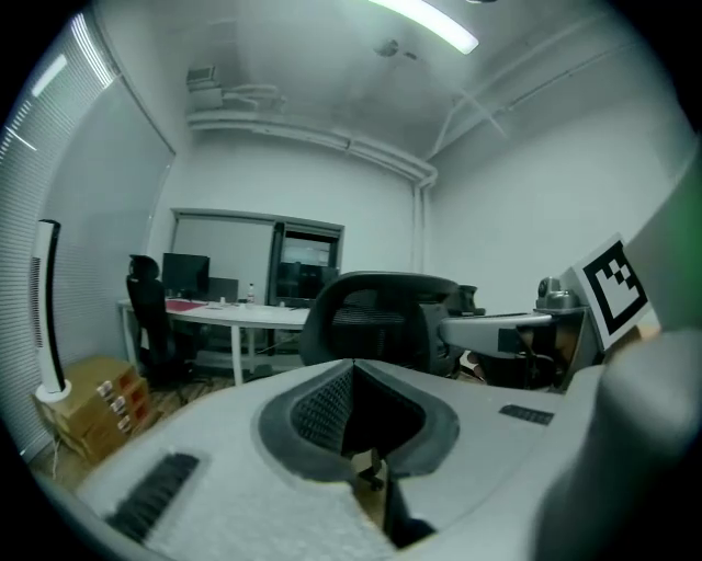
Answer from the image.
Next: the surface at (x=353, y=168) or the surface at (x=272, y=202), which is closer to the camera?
surface at (x=272, y=202)

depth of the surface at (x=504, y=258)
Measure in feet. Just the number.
4.4

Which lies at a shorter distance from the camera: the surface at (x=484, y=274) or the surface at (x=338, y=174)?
surface at (x=484, y=274)

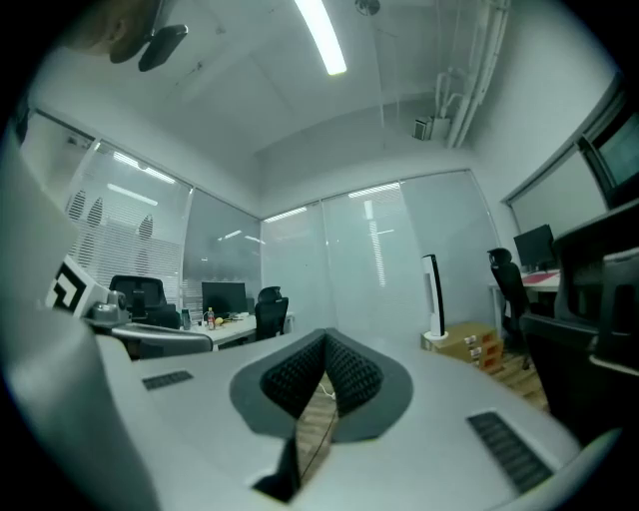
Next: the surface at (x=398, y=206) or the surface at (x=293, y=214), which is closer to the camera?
surface at (x=398, y=206)

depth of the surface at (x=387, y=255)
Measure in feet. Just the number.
5.9

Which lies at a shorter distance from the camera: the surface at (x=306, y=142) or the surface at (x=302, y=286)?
surface at (x=302, y=286)

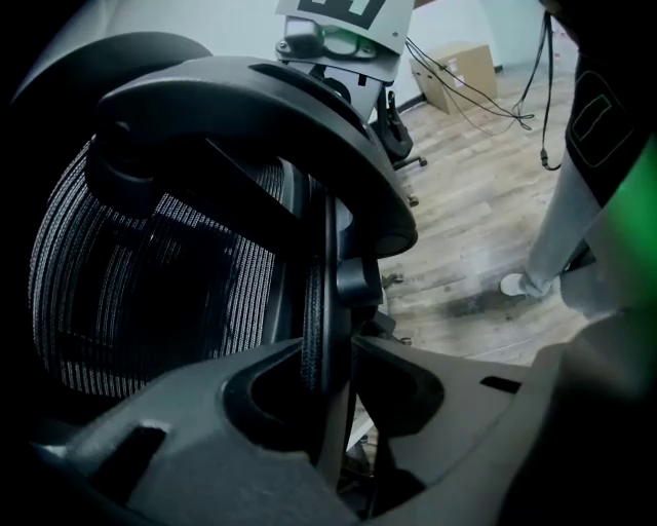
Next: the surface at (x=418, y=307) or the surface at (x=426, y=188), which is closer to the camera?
surface at (x=418, y=307)

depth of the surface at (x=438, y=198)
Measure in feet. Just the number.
2.9

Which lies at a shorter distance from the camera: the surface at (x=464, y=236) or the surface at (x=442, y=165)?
surface at (x=464, y=236)

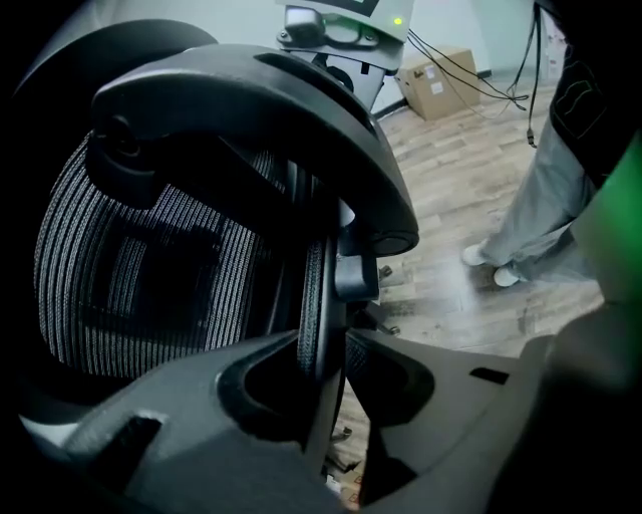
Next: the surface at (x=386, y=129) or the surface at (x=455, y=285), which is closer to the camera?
surface at (x=455, y=285)

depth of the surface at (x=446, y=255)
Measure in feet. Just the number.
2.4

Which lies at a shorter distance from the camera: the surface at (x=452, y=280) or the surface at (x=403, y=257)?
surface at (x=452, y=280)

